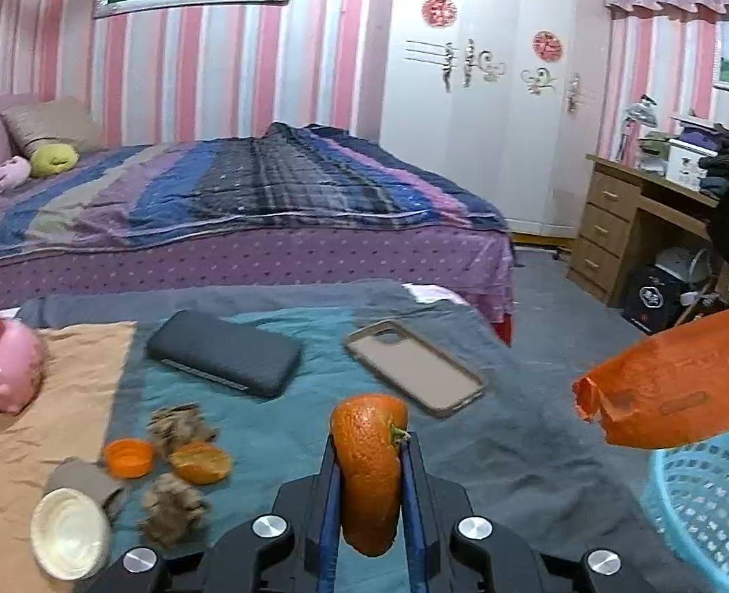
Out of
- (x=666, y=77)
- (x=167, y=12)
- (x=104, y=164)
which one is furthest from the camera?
(x=167, y=12)

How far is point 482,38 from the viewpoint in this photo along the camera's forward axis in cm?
208.3

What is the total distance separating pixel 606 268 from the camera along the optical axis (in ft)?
6.41

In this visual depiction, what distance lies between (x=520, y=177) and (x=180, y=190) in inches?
84.58

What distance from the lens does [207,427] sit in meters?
0.29

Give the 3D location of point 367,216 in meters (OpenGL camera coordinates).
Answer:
(0.007, 0.191, -0.990)

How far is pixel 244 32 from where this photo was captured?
2.29 meters

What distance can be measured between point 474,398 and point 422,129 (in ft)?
7.13

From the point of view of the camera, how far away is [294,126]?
265.6 cm

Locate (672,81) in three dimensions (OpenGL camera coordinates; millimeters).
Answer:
(1847, 1384, -1821)

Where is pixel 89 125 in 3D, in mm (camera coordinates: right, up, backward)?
(-1761, 1160, -2159)

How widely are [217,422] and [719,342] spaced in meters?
0.36

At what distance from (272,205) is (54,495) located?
2.774 ft

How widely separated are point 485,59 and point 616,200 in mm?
1099

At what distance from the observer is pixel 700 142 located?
1522mm

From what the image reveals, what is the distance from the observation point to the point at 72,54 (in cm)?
199.1

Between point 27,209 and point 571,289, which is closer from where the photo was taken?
point 27,209

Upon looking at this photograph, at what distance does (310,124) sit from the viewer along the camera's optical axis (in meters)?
2.68

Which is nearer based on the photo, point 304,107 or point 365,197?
point 365,197

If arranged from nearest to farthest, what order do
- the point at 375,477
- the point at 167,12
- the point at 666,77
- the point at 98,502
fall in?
the point at 375,477 → the point at 98,502 → the point at 666,77 → the point at 167,12

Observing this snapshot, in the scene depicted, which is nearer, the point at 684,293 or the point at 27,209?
the point at 27,209

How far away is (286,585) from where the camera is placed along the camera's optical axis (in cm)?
6.1

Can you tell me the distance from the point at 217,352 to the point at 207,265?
1.880ft
